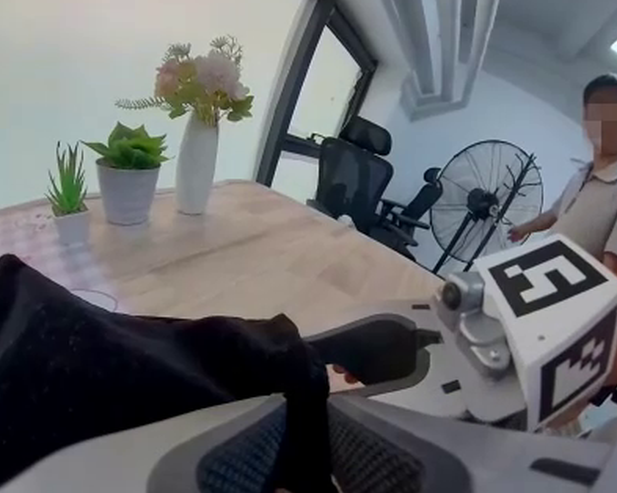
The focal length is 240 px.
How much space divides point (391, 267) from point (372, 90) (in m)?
1.975

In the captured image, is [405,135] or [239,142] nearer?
[239,142]

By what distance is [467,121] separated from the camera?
2342 mm

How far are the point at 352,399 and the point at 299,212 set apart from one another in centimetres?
63.9

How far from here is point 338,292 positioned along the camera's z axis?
0.388m

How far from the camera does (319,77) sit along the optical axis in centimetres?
142.4

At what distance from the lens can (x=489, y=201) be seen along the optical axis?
1299 mm

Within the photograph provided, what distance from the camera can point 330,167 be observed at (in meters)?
1.409

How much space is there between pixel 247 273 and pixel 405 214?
2.515m

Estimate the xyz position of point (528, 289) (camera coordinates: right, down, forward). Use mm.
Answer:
(113, 19, 94)

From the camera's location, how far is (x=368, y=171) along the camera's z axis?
1.509 metres

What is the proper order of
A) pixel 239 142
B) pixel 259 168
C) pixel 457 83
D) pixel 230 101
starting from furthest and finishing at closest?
1. pixel 457 83
2. pixel 259 168
3. pixel 239 142
4. pixel 230 101

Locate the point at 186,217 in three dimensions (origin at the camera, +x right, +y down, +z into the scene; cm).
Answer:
(-24.4, -6.2, 44.7)

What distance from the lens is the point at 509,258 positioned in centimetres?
12.3

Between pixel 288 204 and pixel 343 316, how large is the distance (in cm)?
60.6

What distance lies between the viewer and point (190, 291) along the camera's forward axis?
275 mm

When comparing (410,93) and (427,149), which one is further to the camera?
(427,149)

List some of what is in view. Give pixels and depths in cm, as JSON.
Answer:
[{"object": "floor fan", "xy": [492, 215], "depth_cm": 135.4}]
